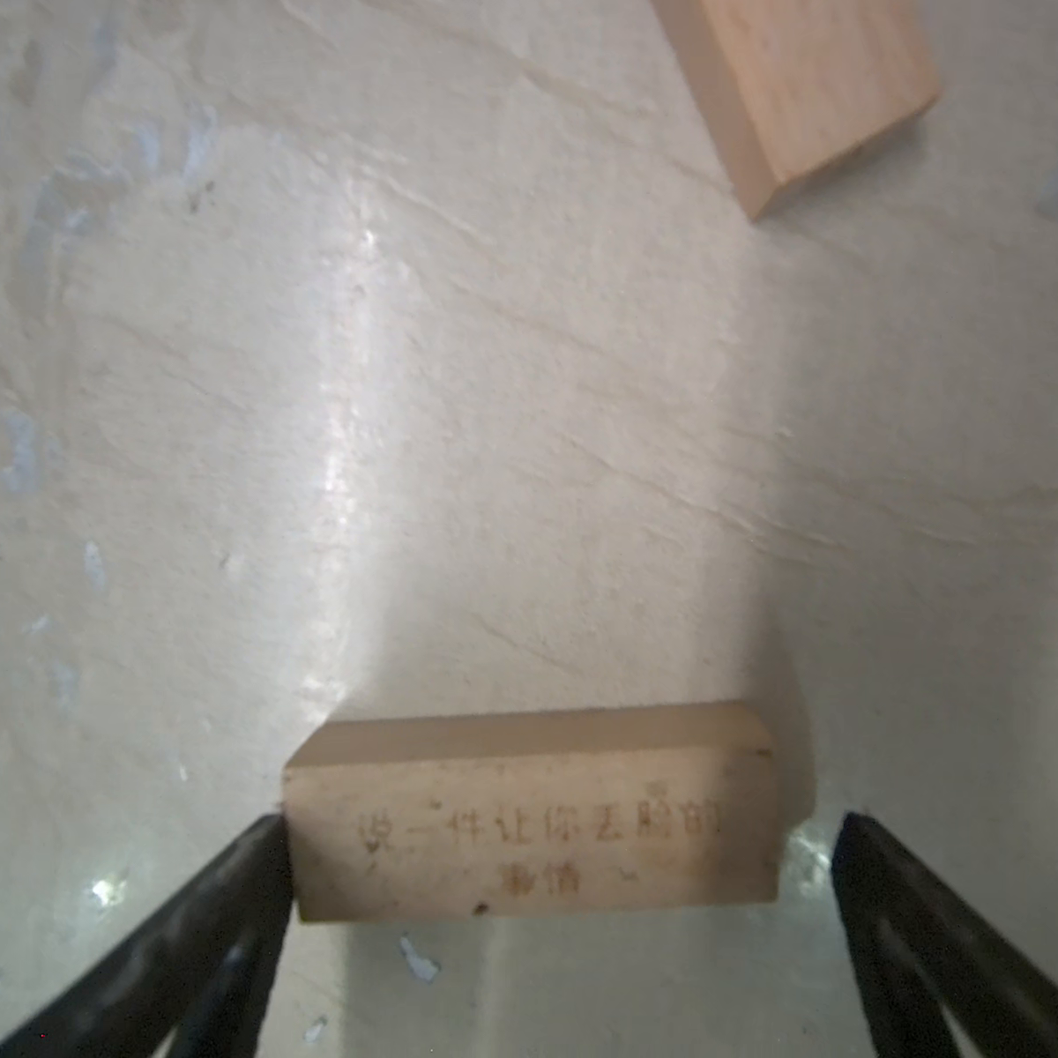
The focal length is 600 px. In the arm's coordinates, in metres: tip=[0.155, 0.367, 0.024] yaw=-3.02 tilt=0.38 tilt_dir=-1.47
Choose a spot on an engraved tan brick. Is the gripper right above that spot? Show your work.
Engraved tan brick: at (529, 822)
Spot straight below the gripper: (560, 861)
Error right in the picture: about -0.005 m
Error up in the picture: about 0.008 m
Picture right, in the arm's axes = (cos(yaw), sin(yaw)) = (cos(-3.02), sin(-3.02)) = (-0.993, -0.121)
Picture up, in the arm's axes = (-sin(yaw), cos(yaw)) = (0.121, -0.993)
Move = error right * picture right + error up * picture up = -0.005 * (-0.993, -0.121) + 0.008 * (0.121, -0.993) = (0.006, -0.007) m
Goal = tip + move = (0.155, 0.367) + (0.006, -0.007) = (0.161, 0.360) m
Distance to move = sqrt(0.006^2 + (-0.007)^2) = 0.009 m
Lined up (within 0.02 m)? 0.009 < 0.02, so yes
